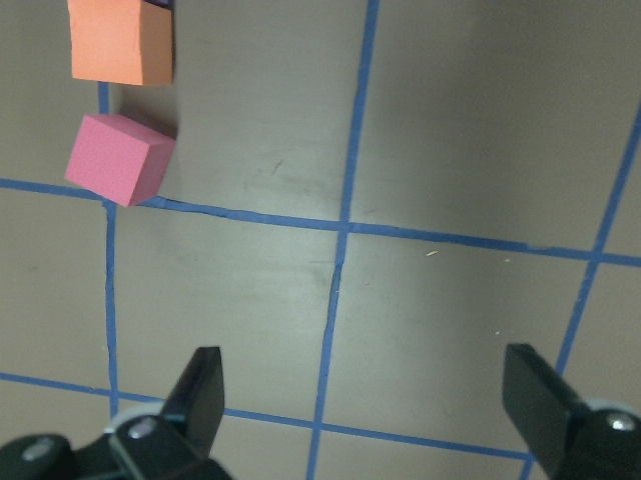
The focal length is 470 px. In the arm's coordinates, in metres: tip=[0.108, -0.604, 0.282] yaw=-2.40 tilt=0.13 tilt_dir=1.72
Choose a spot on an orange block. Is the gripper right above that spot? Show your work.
Orange block: at (121, 37)
Where the gripper would land: (370, 182)
Error right in the picture ≈ -0.190 m
Error up in the picture ≈ 0.126 m
Picture right, in the arm's axes = (cos(yaw), sin(yaw)) = (cos(-2.40), sin(-2.40)) = (-0.737, -0.675)
Picture up, in the arm's axes = (-sin(yaw), cos(yaw)) = (0.675, -0.737)
Move = error right × picture right + error up × picture up = -0.190 × (-0.737, -0.675) + 0.126 × (0.675, -0.737) = (0.225, 0.035) m
Target = tip + move = (0.108, -0.604) + (0.225, 0.035) = (0.333, -0.569) m
Distance to move = √(0.225² + 0.035²) = 0.228 m
Lined up (within 0.02 m)? 0.228 ≥ 0.02, so no
